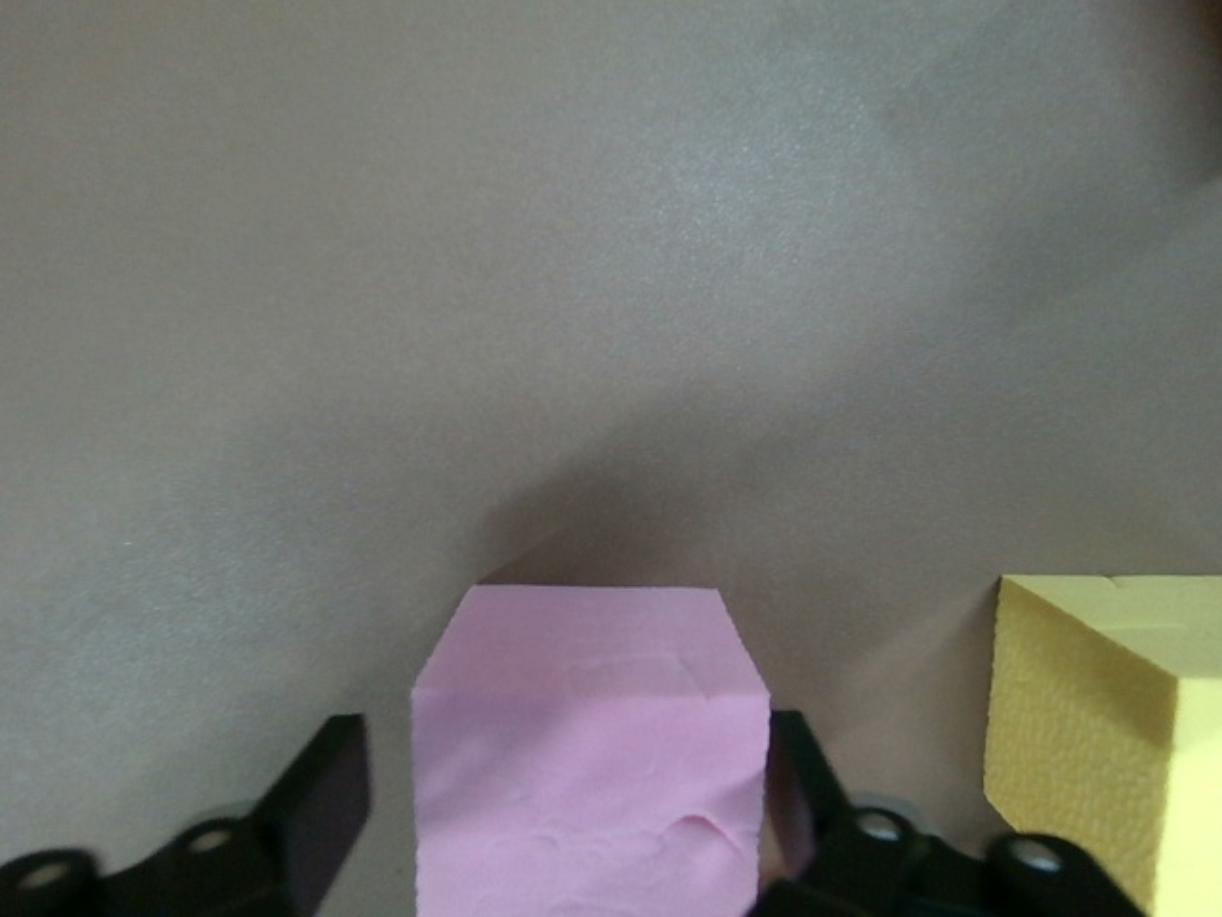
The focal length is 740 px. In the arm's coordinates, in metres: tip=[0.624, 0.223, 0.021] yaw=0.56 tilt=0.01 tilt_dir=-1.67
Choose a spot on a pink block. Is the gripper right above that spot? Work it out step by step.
Pink block: pixel (592, 721)
Spot straight below the gripper: (566, 730)
Gap right in the image ~ 0.007 m
Gap up in the image ~ 0.018 m
Image right, in the arm's axes = (cos(yaw), sin(yaw)) = (cos(0.56), sin(0.56)) = (0.847, 0.531)
Image up, in the arm's axes = (-sin(yaw), cos(yaw)) = (-0.531, 0.847)
Move = gap right * image right + gap up * image up = 0.007 * (0.847, 0.531) + 0.018 * (-0.531, 0.847) = (-0.004, 0.019) m
Goal = tip + move = (0.624, 0.223) + (-0.004, 0.019) = (0.620, 0.242) m
Distance to move = sqrt((-0.004)**2 + 0.019**2) = 0.019 m
Lined up (within 0.02 m)? 0.019 < 0.02, so yes
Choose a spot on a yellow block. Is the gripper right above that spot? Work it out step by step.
Yellow block: pixel (1104, 705)
Spot straight below the gripper: (566, 730)
Gap right in the image ~ 0.112 m
Gap up in the image ~ 0.009 m
Image right, in the arm's axes = (cos(yaw), sin(yaw)) = (cos(0.56), sin(0.56)) = (0.847, 0.531)
Image up, in the arm's axes = (-sin(yaw), cos(yaw)) = (-0.531, 0.847)
Move = gap right * image right + gap up * image up = 0.112 * (0.847, 0.531) + 0.009 * (-0.531, 0.847) = (0.090, 0.067) m
Goal = tip + move = (0.624, 0.223) + (0.090, 0.067) = (0.714, 0.290) m
Distance to move = sqrt(0.090**2 + 0.067**2) = 0.112 m
Lined up (within 0.02 m)? 0.112 >= 0.02, so no
